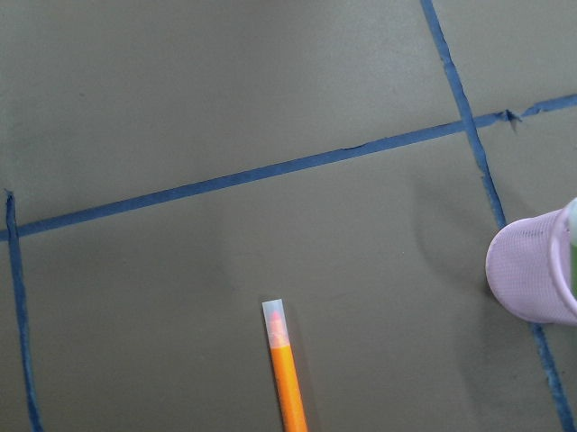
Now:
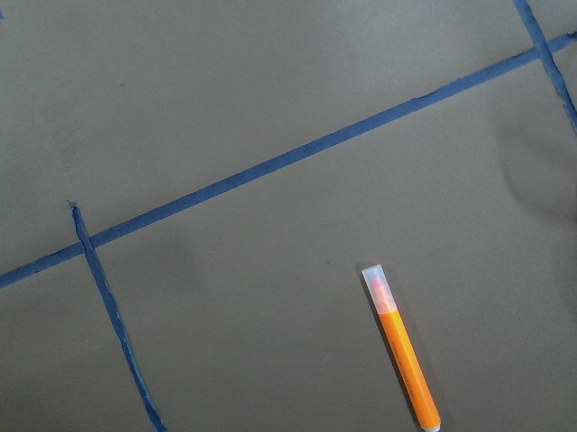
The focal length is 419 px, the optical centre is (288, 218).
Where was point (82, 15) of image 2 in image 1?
[62, 31]
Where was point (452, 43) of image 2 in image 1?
[384, 105]
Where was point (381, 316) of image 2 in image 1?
[273, 350]
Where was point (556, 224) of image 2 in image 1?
[460, 289]
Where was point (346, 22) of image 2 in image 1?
[292, 73]
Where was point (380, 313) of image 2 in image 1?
[271, 347]
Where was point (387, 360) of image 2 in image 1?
[271, 397]
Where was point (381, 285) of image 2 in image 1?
[278, 319]
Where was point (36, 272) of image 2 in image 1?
out of view
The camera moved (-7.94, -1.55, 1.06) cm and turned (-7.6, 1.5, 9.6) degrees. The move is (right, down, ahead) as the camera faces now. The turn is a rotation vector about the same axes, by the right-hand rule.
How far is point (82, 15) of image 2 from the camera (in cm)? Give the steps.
Same point in image 1: (62, 31)
Lens distortion: small
Corrected for the turn = (62, 31) rotated by (7.6, -1.5, -9.6) degrees = (-3, 2)
Parallax in x = -3 - 82 = -85 px
Pixels from centre = -3 - 288 = -291 px
Depth = (focal length * move right - pixels from centre * move ahead) / parallax = (419 * (-7.94) - (-291) * 1.06) / (-85) = (-3326.86 - (-308.46)) / (-85) = -3018.4 / (-85) = 35.5 cm
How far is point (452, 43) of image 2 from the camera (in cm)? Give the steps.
Same point in image 1: (384, 105)
Lens distortion: small
Corrected for the turn = (384, 105) rotated by (7.6, -1.5, -9.6) degrees = (351, 29)
Parallax in x = 351 - 452 = -101 px
Pixels from centre = 351 - 288 = 63 px
Depth = (focal length * move right - pixels from centre * move ahead) / parallax = (419 * (-7.94) - 63 * 1.06) / (-101) = (-3326.86 - 66.78) / (-101) = -3393.64 / (-101) = 33.6 cm
